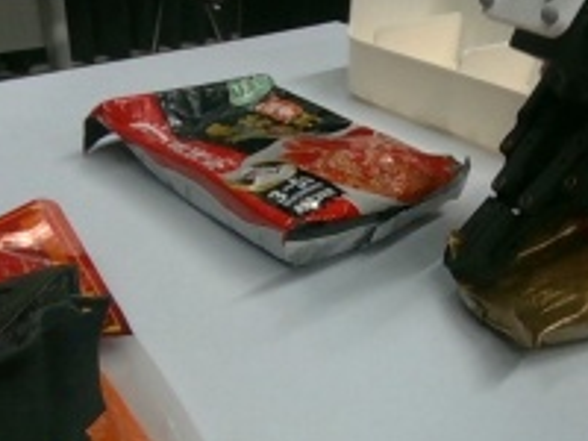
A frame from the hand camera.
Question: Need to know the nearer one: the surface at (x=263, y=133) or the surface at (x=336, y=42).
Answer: The surface at (x=263, y=133) is closer to the camera.

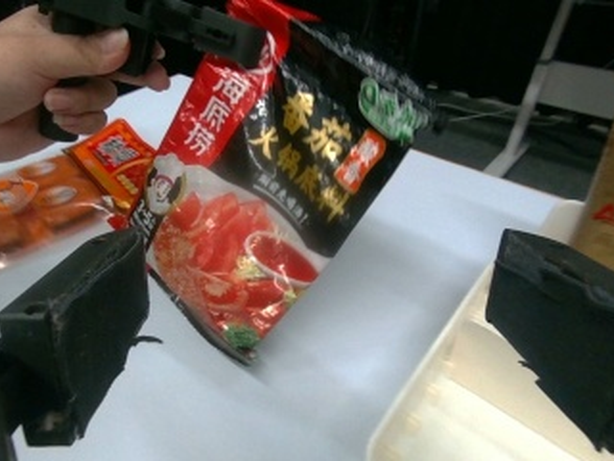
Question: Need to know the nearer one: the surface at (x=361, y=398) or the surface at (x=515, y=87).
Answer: The surface at (x=361, y=398) is closer to the camera.

